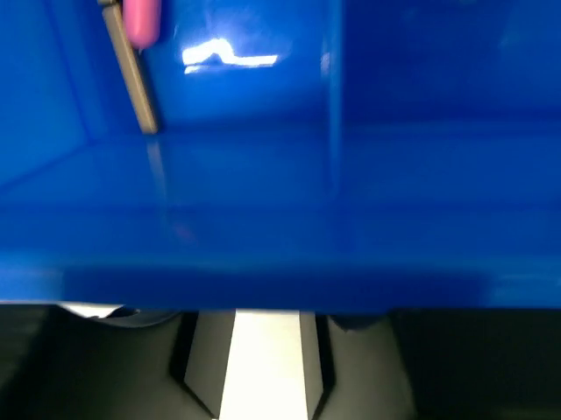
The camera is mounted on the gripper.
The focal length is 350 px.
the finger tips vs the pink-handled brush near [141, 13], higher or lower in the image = lower
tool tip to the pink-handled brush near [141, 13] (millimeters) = 97
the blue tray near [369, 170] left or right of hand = right
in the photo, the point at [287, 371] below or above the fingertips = below
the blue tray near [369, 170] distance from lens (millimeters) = 86
